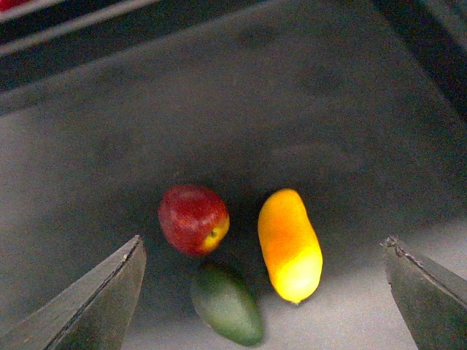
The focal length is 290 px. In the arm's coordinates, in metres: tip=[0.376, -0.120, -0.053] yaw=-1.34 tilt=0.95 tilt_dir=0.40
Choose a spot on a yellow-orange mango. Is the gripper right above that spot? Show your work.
Yellow-orange mango: pixel (290, 244)
Where the gripper would land: (283, 279)
Gap right in the picture ~ 0.008 m
Gap up in the picture ~ 0.030 m
Picture right, in the arm's axes = (cos(yaw), sin(yaw)) = (cos(-1.34), sin(-1.34)) = (0.229, -0.973)
Picture up, in the arm's axes = (-sin(yaw), cos(yaw)) = (0.973, 0.229)
Move = gap right * picture right + gap up * picture up = 0.008 * (0.229, -0.973) + 0.030 * (0.973, 0.229) = (0.031, -0.001) m
Goal = tip + move = (0.376, -0.120) + (0.031, -0.001) = (0.407, -0.121) m
Length of the move = sqrt(0.031**2 + (-0.001)**2) = 0.031 m
Lined up (within 0.02 m)? 0.031 >= 0.02, so no
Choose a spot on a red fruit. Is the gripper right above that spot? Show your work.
Red fruit: pixel (193, 219)
Where the gripper would land: (283, 279)
Gap right in the picture ~ -0.080 m
Gap up in the picture ~ 0.053 m
Picture right, in the arm's axes = (cos(yaw), sin(yaw)) = (cos(-1.34), sin(-1.34)) = (0.229, -0.973)
Picture up, in the arm's axes = (-sin(yaw), cos(yaw)) = (0.973, 0.229)
Move = gap right * picture right + gap up * picture up = -0.080 * (0.229, -0.973) + 0.053 * (0.973, 0.229) = (0.033, 0.090) m
Goal = tip + move = (0.376, -0.120) + (0.033, 0.090) = (0.409, -0.030) m
Length of the move = sqrt(0.033**2 + 0.090**2) = 0.096 m
Lined up (within 0.02 m)? 0.096 >= 0.02, so no
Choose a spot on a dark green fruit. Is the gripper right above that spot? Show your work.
Dark green fruit: pixel (227, 303)
Where the gripper would land: (283, 279)
Gap right in the picture ~ -0.050 m
Gap up in the picture ~ -0.020 m
Picture right, in the arm's axes = (cos(yaw), sin(yaw)) = (cos(-1.34), sin(-1.34)) = (0.229, -0.973)
Picture up, in the arm's axes = (-sin(yaw), cos(yaw)) = (0.973, 0.229)
Move = gap right * picture right + gap up * picture up = -0.050 * (0.229, -0.973) + (-0.020) * (0.973, 0.229) = (-0.031, 0.044) m
Goal = tip + move = (0.376, -0.120) + (-0.031, 0.044) = (0.345, -0.076) m
Length of the move = sqrt((-0.031)**2 + 0.044**2) = 0.054 m
Lined up (within 0.02 m)? 0.054 >= 0.02, so no
